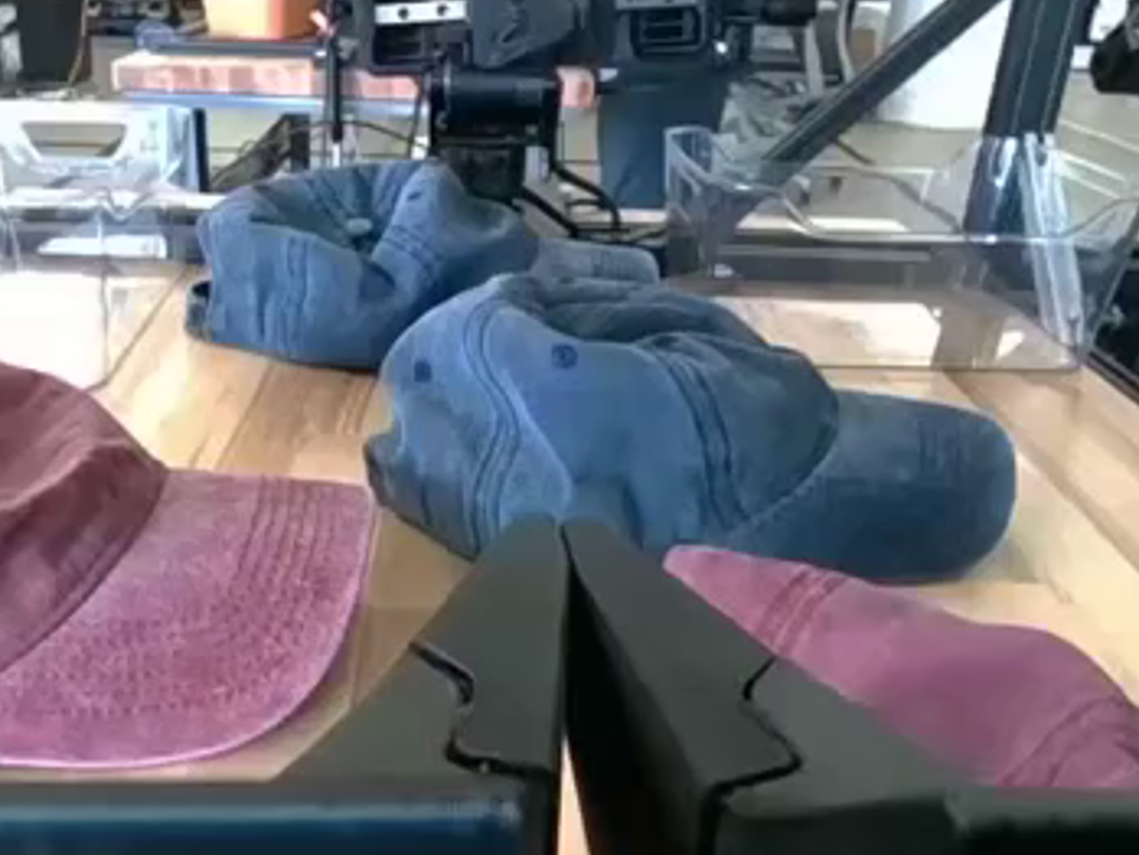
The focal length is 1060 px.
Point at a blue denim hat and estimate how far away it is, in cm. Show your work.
Pixel: (354, 246)
Edges: (210, 265), (654, 265)
Apparent size = 654 - 210 = 444 px
True size ≈ 26.5 cm
Distance from the camera = focal length · true size / apparent size = 1060 · 26.5 / 444 = 63.3 cm
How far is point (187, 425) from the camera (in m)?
0.50
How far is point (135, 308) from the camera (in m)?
0.64
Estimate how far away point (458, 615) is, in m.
0.08
